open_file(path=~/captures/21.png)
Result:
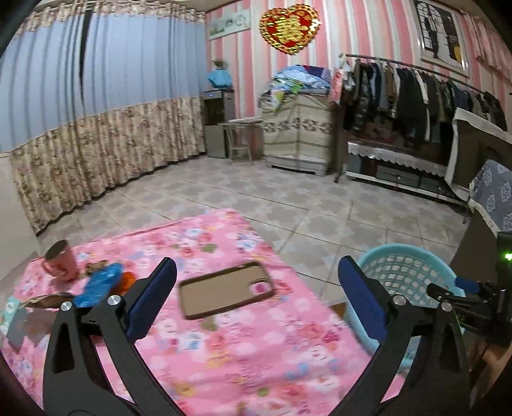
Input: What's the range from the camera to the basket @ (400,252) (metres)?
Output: 0.31
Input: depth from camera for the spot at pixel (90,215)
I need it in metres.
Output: 1.44
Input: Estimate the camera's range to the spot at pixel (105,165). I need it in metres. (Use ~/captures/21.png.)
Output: 1.79
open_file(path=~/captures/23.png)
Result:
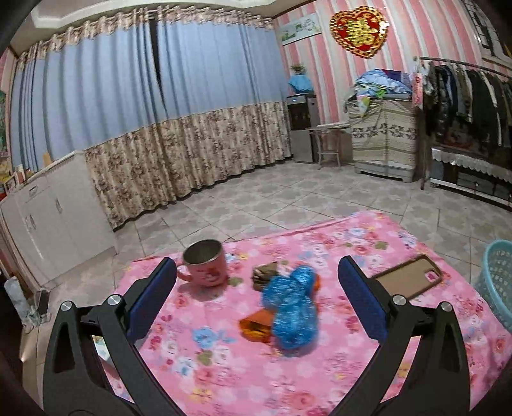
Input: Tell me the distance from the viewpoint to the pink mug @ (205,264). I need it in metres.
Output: 0.31
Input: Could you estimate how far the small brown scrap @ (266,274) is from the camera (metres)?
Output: 0.32
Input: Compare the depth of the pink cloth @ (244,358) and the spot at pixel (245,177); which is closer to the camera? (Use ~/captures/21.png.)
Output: pink cloth @ (244,358)
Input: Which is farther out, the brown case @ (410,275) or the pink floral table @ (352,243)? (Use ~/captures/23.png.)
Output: pink floral table
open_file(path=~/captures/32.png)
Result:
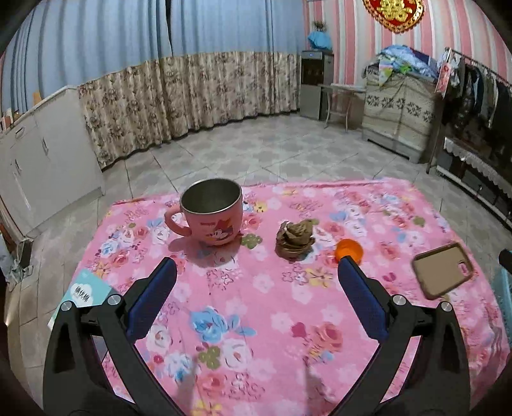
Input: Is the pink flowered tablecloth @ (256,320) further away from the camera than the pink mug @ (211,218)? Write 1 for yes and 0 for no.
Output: 0
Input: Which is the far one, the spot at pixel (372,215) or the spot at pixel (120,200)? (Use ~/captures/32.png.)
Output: spot at pixel (120,200)
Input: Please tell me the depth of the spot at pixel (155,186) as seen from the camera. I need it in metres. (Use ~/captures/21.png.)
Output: 1.99
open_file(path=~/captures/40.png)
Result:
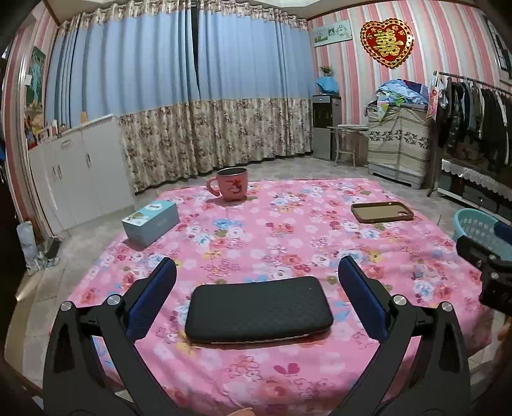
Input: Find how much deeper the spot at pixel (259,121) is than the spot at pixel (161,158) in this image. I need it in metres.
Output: 0.50
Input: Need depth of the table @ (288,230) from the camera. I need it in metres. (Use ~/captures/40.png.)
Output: 0.36
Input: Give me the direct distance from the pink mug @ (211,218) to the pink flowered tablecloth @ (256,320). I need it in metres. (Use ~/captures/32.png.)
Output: 0.12
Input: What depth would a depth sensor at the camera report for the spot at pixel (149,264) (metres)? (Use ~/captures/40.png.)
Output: 0.28
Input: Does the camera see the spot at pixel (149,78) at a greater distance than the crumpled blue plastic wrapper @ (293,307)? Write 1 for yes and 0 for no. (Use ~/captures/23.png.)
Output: 1
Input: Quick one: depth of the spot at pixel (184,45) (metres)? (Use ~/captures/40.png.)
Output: 1.70
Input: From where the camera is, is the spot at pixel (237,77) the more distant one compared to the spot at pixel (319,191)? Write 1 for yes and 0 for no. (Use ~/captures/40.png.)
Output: 1
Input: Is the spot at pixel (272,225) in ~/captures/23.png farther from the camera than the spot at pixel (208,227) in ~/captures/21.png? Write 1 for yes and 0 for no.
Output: 1
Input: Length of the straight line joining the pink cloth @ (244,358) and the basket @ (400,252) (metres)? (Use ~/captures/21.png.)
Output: 0.34
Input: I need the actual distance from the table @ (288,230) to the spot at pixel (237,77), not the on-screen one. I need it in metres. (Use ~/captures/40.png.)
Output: 2.56
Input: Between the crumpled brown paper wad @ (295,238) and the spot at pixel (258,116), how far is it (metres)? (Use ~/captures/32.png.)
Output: 2.70
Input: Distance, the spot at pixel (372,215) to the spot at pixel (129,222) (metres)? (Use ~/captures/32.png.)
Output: 0.43
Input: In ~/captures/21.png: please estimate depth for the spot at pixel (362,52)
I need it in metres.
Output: 1.52
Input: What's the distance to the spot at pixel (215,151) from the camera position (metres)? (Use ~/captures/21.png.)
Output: 2.86
